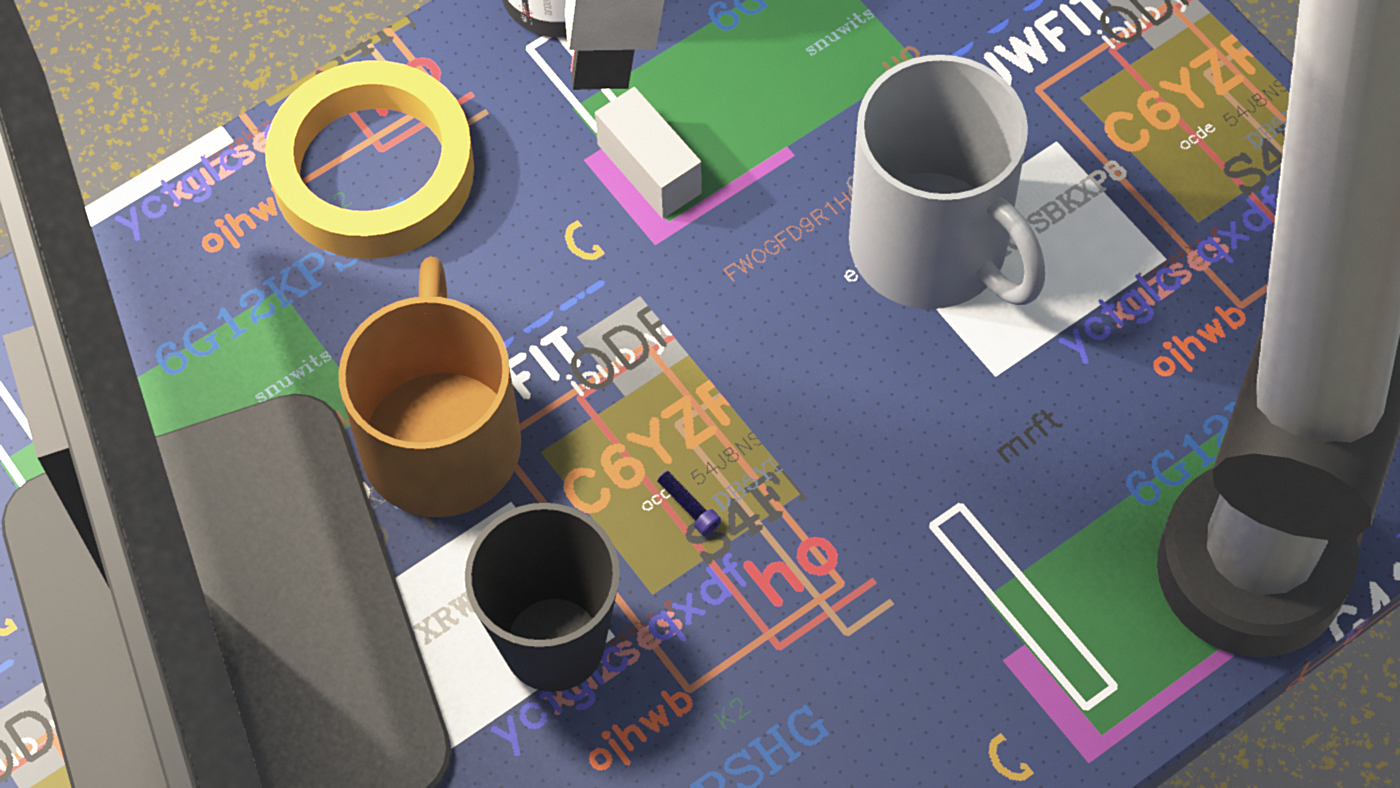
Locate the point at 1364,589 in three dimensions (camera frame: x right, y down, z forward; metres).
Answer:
(0.315, 0.093, 1.276)

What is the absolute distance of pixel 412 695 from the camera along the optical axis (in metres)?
1.248

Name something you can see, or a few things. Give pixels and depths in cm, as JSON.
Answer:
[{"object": "block", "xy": [648, 152], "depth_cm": 135.2}, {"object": "bolt", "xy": [690, 504], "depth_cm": 129.0}]

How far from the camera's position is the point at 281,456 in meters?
1.303

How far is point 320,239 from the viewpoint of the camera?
53.38 inches

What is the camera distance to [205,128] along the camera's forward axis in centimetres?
211.1

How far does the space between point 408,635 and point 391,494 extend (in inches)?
2.83

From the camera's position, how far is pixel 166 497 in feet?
3.635

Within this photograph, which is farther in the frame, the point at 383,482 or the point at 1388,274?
the point at 383,482

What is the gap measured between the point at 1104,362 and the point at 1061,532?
9.5cm

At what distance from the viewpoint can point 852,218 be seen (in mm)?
1334

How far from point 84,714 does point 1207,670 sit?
1.715ft

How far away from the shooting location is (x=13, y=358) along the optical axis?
1.024 metres

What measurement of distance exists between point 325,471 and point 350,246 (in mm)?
124

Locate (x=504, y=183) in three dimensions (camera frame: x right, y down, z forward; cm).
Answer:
(-10.0, -10.8, 138.2)

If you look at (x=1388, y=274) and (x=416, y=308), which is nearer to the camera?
(x=1388, y=274)

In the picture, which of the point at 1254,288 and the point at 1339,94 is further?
the point at 1254,288

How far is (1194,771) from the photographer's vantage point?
1.867m
